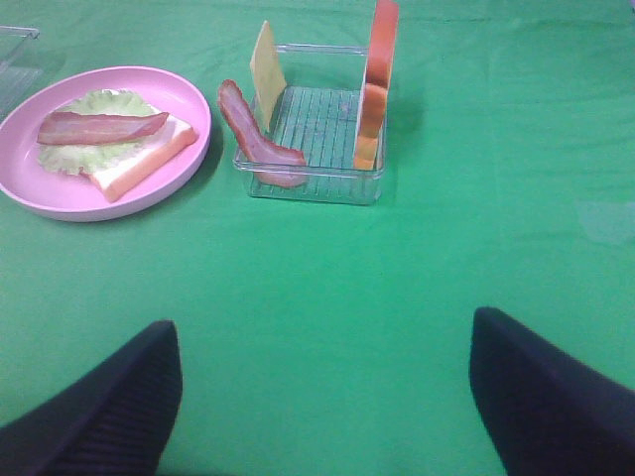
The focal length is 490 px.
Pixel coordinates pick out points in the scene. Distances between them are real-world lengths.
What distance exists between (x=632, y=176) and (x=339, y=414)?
1.165ft

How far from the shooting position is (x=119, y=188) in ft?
1.489

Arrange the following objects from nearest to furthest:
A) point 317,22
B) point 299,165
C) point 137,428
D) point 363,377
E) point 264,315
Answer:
point 137,428
point 363,377
point 264,315
point 299,165
point 317,22

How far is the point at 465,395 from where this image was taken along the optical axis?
345 mm

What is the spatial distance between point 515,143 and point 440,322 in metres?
0.224

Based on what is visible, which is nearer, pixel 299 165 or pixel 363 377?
pixel 363 377

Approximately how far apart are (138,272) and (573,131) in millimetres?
441

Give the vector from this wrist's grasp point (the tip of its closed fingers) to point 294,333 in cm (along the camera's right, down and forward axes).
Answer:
(-1.8, 5.4, 25.5)

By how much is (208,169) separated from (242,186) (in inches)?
1.68

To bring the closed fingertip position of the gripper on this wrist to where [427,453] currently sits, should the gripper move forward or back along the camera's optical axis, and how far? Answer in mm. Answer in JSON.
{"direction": "forward", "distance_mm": 201}

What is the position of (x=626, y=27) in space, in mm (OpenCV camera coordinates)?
(388, -243, 629)

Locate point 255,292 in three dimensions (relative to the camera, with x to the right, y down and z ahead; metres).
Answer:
(-0.050, 0.057, 0.399)

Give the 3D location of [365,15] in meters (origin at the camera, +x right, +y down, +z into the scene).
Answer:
(0.063, -0.269, 0.653)

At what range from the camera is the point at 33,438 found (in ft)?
0.234

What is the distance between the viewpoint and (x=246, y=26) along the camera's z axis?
64.0cm

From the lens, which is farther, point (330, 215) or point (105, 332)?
point (330, 215)

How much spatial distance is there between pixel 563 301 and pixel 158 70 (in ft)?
1.472

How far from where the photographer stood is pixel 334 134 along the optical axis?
1.687 feet

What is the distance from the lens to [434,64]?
58.5 centimetres

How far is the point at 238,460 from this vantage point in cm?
32.2

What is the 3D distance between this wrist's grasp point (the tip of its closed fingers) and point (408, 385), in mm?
252

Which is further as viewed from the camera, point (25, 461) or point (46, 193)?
point (46, 193)

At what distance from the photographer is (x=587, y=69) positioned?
1.886ft

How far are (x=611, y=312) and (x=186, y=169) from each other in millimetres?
368

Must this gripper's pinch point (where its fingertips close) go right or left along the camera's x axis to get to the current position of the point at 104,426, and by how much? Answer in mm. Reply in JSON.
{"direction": "left", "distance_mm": 35}

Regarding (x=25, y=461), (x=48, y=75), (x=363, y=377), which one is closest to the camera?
(x=25, y=461)

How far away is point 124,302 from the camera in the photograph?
1.294 ft
